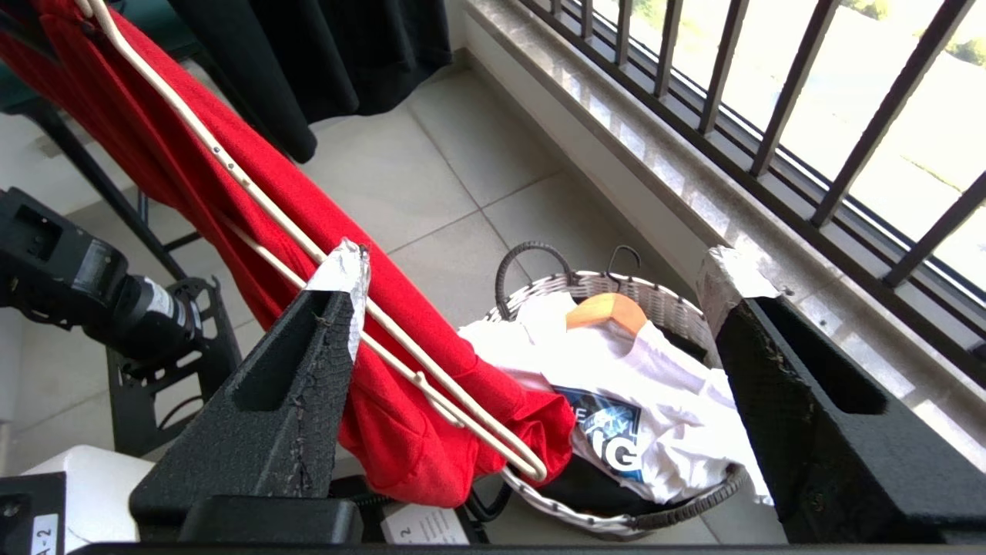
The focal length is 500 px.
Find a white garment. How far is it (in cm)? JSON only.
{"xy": [659, 432], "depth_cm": 62.8}
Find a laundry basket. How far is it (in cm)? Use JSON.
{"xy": [672, 313], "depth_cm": 74.7}
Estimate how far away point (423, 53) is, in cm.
78.7
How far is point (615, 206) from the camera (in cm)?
118.5
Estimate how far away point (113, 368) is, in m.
0.62
